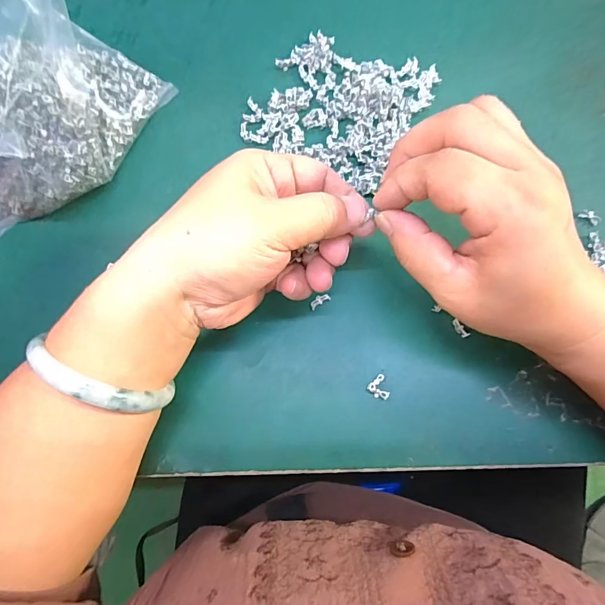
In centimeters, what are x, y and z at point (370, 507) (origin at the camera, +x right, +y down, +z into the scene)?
(5.7, 17.2, 31.6)

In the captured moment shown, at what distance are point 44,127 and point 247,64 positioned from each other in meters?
0.136

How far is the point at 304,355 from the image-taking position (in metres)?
0.246

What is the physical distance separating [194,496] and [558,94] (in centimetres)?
47.2

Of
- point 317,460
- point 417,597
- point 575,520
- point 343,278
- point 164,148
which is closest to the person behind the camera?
point 417,597

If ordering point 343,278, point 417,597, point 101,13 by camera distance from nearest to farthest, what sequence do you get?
point 417,597 → point 343,278 → point 101,13

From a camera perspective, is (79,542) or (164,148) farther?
(164,148)

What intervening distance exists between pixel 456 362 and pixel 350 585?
138mm

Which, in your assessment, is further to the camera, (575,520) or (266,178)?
(575,520)

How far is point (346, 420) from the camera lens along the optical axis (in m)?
0.233

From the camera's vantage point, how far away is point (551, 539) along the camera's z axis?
41.2cm

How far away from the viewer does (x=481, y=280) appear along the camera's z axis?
0.582 ft

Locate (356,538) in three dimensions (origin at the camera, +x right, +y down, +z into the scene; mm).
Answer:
(30, 129, 204)

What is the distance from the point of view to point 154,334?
18.1cm

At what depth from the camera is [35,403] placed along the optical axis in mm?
172

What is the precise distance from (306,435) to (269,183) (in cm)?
13.9

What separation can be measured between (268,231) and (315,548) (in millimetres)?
153

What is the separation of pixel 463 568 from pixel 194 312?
0.589ft

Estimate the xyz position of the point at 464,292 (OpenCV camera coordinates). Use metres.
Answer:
(0.074, -0.003, 0.185)

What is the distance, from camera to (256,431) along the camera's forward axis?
0.761 feet

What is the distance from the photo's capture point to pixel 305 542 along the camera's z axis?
0.192 m

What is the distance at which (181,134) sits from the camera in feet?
0.948

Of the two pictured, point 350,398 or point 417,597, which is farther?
point 350,398
